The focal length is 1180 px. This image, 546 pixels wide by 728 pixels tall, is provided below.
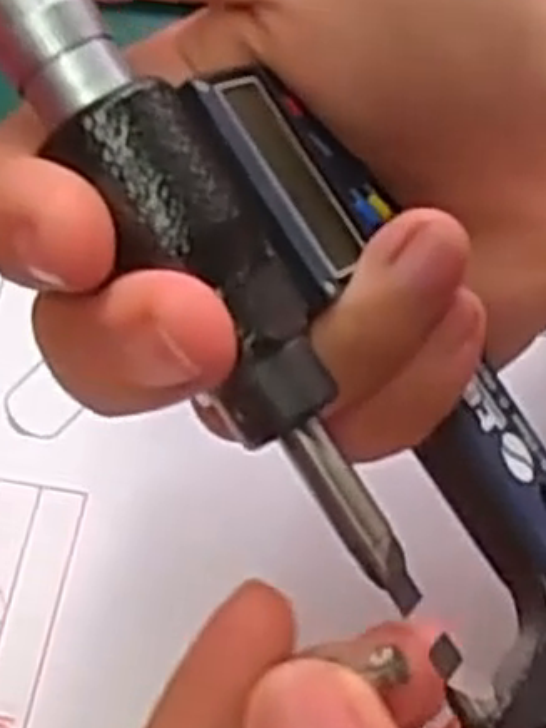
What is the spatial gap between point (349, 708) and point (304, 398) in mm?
40

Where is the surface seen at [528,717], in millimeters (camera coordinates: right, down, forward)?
(35, 48, 168)

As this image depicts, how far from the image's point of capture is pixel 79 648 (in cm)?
24.0

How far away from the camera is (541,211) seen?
0.623 feet

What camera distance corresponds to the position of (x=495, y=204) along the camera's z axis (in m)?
0.19

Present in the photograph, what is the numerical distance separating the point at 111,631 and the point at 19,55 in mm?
125

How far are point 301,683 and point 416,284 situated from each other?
0.188 ft

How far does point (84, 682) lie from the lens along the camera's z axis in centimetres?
23.7

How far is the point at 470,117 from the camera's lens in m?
0.18

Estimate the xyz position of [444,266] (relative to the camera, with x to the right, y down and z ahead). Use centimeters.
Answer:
(2.5, -1.4, 17.1)

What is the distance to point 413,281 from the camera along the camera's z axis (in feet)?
0.56

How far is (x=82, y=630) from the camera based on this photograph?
0.791 ft

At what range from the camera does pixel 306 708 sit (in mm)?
156

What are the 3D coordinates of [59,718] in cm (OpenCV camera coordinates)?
(-4.2, 6.9, 23.4)

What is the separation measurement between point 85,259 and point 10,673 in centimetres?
11.9

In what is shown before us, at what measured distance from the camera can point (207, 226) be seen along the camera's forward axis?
157mm
